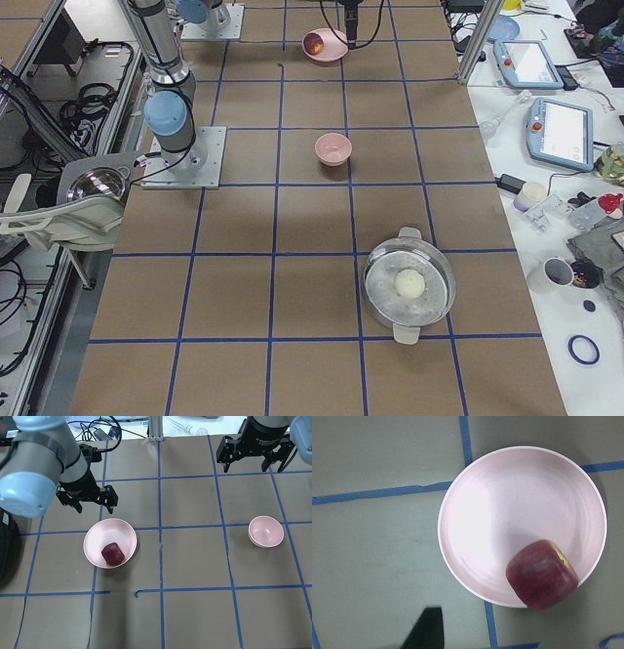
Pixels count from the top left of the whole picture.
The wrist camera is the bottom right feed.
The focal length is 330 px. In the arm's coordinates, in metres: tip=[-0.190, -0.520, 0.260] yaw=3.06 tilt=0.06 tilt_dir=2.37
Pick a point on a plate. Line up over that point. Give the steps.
Plate: pixel (497, 521)
Spot straight below the gripper: (522, 515)
Gap right in the picture ≈ -0.030 m
Gap up in the picture ≈ -0.008 m
Picture right, in the arm's axes = (cos(yaw), sin(yaw)) = (cos(3.06), sin(3.06)) = (-0.997, 0.082)
Picture up, in the arm's axes = (-sin(yaw), cos(yaw)) = (-0.082, -0.997)
Move = gap right · picture right + gap up · picture up = -0.030 · (-0.997, 0.082) + (-0.008) · (-0.082, -0.997) = (0.031, 0.006) m
Target = tip + move = (-0.190, -0.520) + (0.031, 0.006) = (-0.159, -0.514) m
Distance to move = √(0.031² + 0.006²) = 0.032 m
Lined up to begin with (within 0.02 m)? 0.032 ≥ 0.02, so no
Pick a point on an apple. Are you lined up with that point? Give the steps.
Apple: pixel (541, 574)
Spot straight below the gripper: (522, 515)
Gap right in the picture ≈ 0.017 m
Gap up in the picture ≈ -0.051 m
Picture right, in the arm's axes = (cos(yaw), sin(yaw)) = (cos(3.06), sin(3.06)) = (-0.997, 0.082)
Picture up, in the arm's axes = (-sin(yaw), cos(yaw)) = (-0.082, -0.997)
Move = gap right · picture right + gap up · picture up = 0.017 · (-0.997, 0.082) + (-0.051) · (-0.082, -0.997) = (-0.013, 0.052) m
Target = tip + move = (-0.190, -0.520) + (-0.013, 0.052) = (-0.203, -0.468) m
Distance to move = √((-0.013)² + 0.052²) = 0.054 m
Lined up (within 0.02 m)? 0.054 ≥ 0.02, so no
